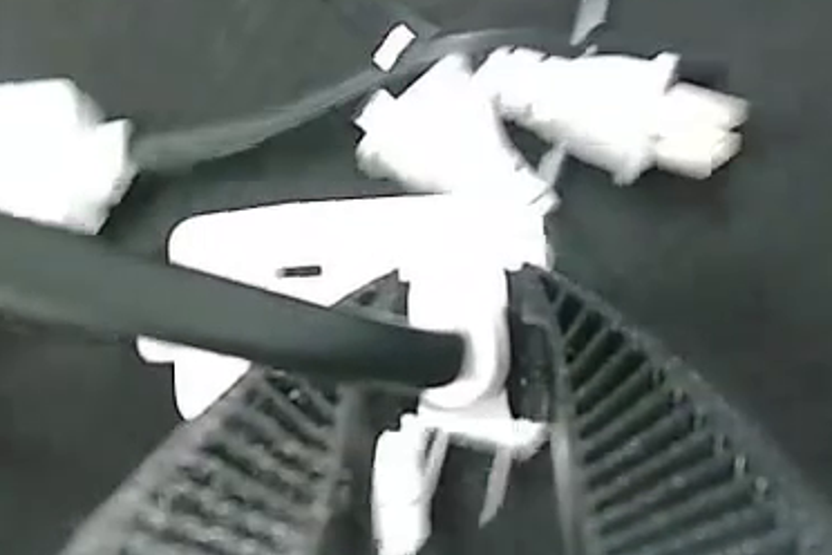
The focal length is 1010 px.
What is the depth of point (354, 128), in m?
0.227
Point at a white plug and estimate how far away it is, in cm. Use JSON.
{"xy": [618, 108], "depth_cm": 20.5}
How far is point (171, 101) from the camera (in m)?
0.233
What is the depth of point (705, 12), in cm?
22.9
